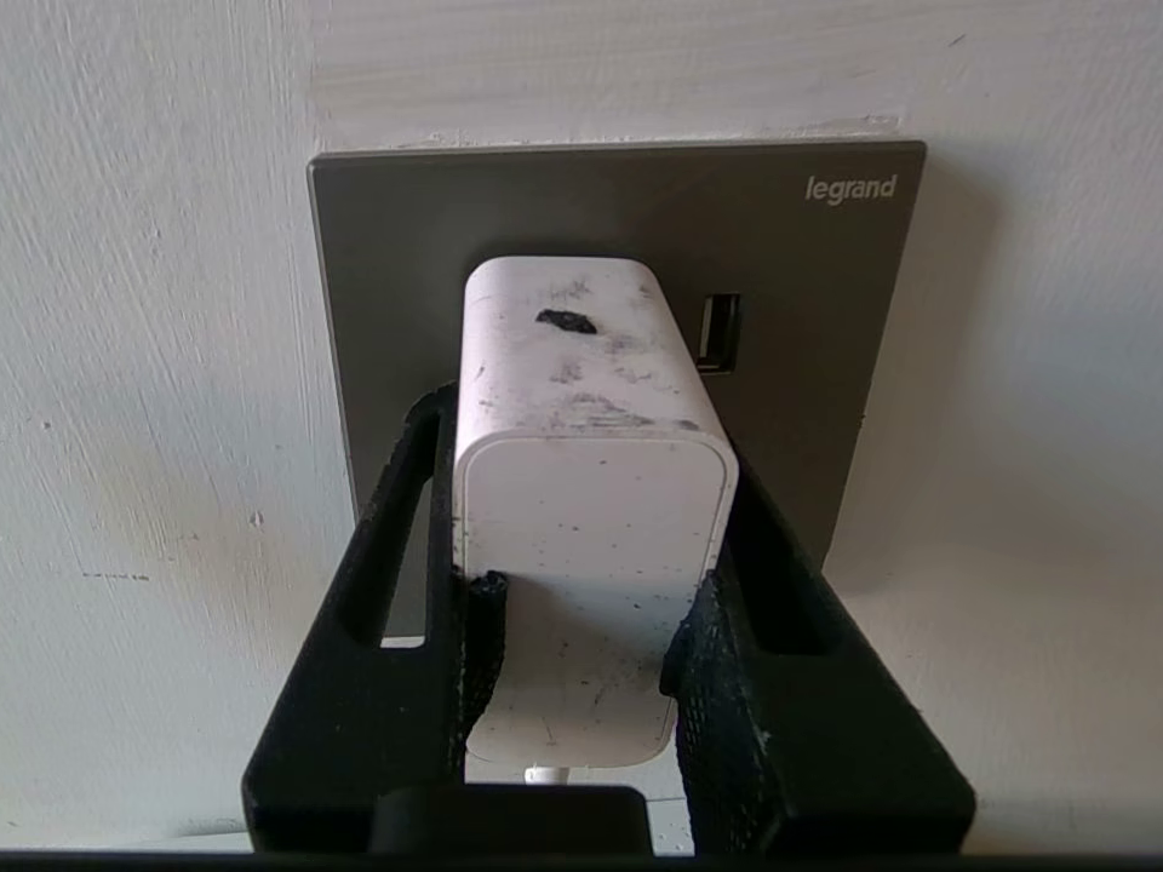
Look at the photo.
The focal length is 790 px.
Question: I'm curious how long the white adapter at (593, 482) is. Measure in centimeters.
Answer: 7.7 centimeters.

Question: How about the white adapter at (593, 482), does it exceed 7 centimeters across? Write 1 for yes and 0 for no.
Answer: 0

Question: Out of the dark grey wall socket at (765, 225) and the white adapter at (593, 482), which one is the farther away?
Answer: The dark grey wall socket.

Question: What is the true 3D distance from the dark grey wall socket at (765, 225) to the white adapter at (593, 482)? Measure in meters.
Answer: 0.064 meters.

